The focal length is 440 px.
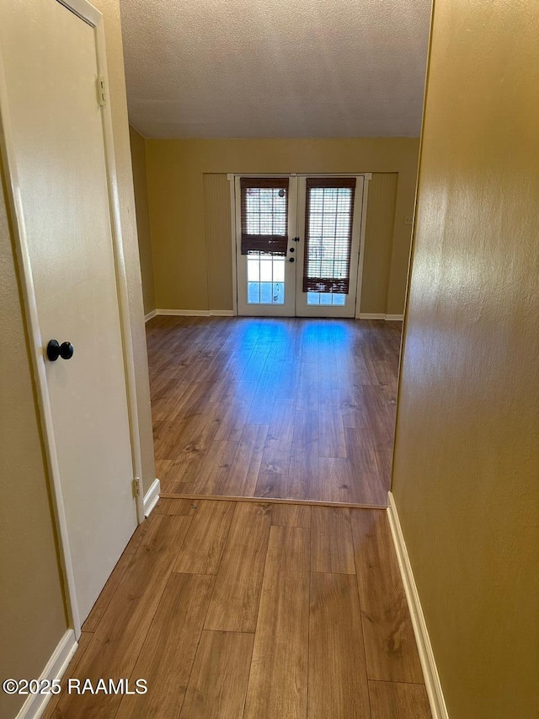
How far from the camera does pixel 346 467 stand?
8.65ft

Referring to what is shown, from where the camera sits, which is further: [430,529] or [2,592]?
[430,529]

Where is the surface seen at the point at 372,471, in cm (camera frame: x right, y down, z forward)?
(61, 67, 259)

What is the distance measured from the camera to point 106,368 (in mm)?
1717

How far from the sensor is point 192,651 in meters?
1.49

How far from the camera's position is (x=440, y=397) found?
1.39 metres

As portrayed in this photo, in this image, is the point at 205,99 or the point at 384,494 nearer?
the point at 384,494

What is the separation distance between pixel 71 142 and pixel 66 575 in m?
1.41

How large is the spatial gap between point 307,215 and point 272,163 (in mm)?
862

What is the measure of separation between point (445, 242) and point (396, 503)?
1.27 m

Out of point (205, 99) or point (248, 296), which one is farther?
point (248, 296)

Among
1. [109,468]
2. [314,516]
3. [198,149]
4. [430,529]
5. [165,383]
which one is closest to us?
[430,529]

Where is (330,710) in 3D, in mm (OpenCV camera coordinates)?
(183, 1054, 1310)

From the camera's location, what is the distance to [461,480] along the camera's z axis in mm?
1169

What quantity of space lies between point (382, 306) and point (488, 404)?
5.77 meters

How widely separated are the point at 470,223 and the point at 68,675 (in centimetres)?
183

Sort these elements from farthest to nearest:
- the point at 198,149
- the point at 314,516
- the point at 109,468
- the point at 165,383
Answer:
the point at 198,149
the point at 165,383
the point at 314,516
the point at 109,468

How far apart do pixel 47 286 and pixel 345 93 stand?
14.0 ft

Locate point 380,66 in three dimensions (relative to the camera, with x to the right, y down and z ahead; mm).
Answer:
(975, -2579, 3842)

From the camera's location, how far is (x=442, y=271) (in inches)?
55.1

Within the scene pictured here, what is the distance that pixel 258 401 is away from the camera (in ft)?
11.9

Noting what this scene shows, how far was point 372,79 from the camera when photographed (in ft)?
13.5

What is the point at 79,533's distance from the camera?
5.05ft
